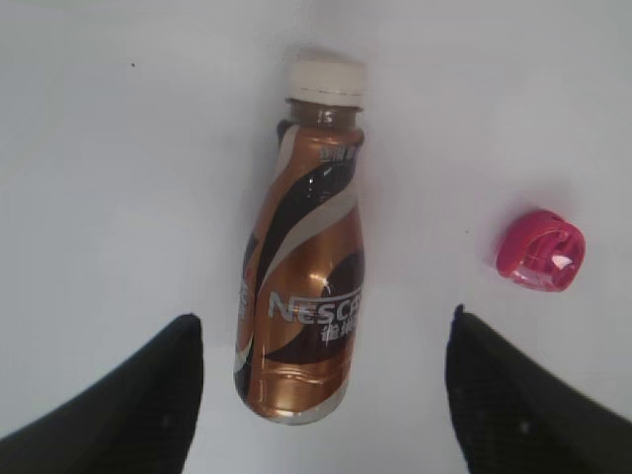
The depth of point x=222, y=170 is 23.7 cm.
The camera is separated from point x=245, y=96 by 22.5 cm.
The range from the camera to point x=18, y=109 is 22.2 cm.
